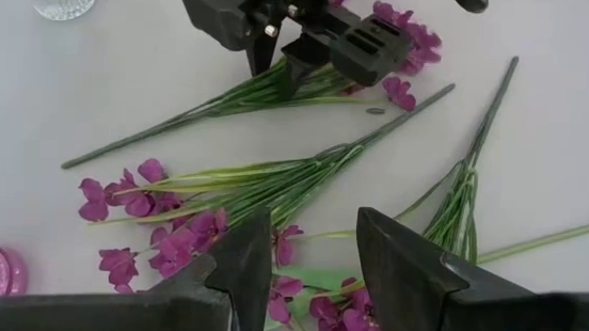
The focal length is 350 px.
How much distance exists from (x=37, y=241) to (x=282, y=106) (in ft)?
0.734

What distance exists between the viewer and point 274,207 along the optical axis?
0.255 meters

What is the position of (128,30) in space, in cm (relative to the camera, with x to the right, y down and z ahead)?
(-16.9, -13.8, 34.4)

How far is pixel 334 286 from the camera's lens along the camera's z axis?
23.8 centimetres

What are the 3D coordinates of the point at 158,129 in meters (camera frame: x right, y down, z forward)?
(-0.118, -0.031, 0.295)

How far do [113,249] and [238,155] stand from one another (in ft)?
0.394

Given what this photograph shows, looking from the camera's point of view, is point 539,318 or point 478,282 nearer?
point 539,318

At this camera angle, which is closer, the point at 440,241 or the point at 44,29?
the point at 440,241

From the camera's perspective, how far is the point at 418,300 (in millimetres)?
69

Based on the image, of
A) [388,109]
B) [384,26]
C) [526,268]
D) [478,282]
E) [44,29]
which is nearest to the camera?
[478,282]

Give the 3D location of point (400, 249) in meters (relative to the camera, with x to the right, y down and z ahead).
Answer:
(0.023, 0.018, 0.077)

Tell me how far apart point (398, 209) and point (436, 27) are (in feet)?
0.655

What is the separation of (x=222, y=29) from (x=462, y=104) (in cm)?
22.7

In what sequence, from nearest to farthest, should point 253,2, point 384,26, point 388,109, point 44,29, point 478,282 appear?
1. point 478,282
2. point 253,2
3. point 384,26
4. point 388,109
5. point 44,29

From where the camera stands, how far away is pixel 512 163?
0.291m

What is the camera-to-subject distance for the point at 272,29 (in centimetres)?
20.7

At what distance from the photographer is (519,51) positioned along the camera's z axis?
0.339 m

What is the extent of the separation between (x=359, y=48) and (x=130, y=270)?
20.7 centimetres

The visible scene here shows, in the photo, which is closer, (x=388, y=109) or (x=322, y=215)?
(x=322, y=215)

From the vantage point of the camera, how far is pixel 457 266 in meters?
0.069

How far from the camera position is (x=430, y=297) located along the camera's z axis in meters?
0.064

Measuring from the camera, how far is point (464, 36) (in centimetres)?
34.6

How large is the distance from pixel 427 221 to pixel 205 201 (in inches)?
6.72
